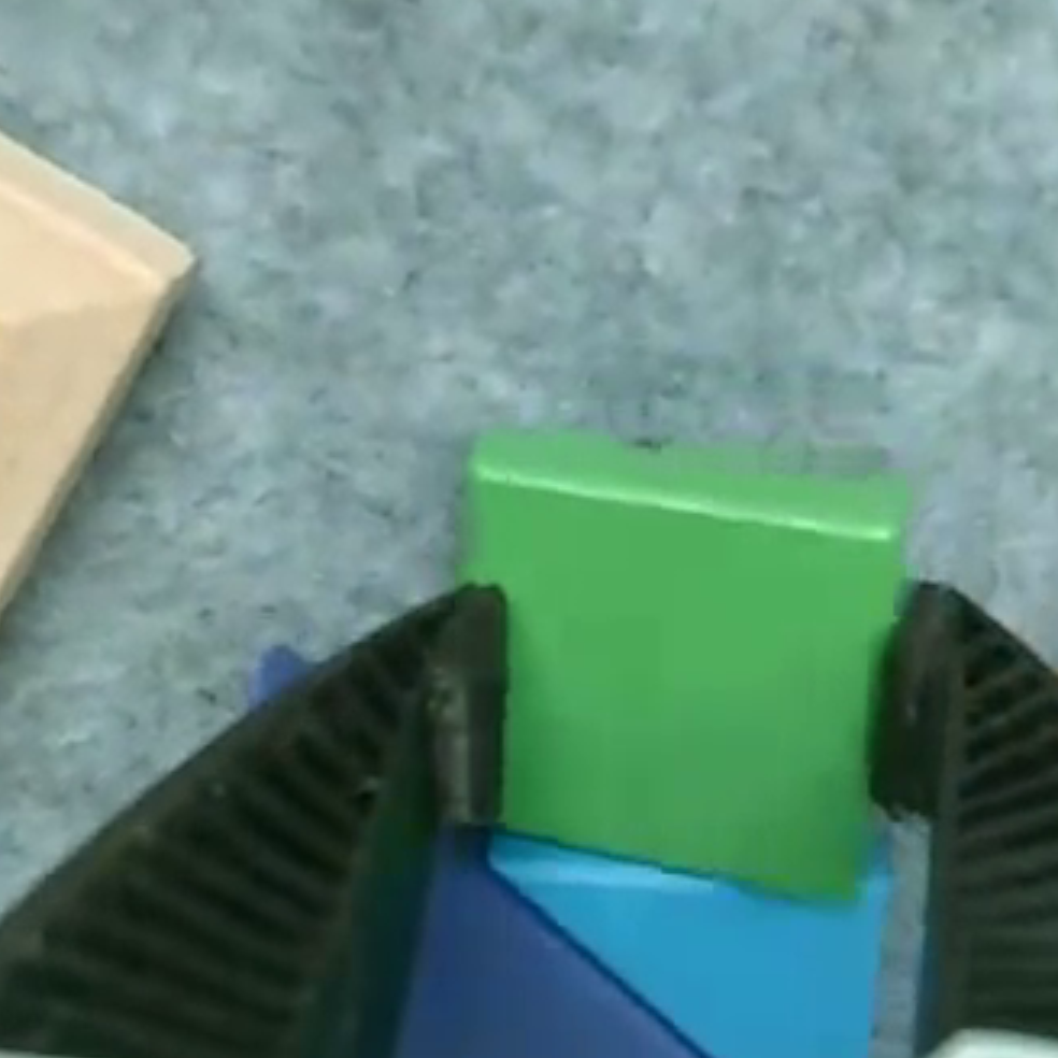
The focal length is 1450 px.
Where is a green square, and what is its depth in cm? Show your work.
Position in the image: (698, 591)
Edge pixels: (639, 855), (698, 450)
Size in the image = √((698 − 639)² + (855 − 450)²) = 409 px
Real size ≈ 3.4 cm
Depth = focal length × real size / size in the image = 1450 × 3.4 / 409 = 12.1 cm
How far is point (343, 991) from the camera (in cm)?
8.5
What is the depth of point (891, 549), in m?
0.109
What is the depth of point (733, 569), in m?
0.111
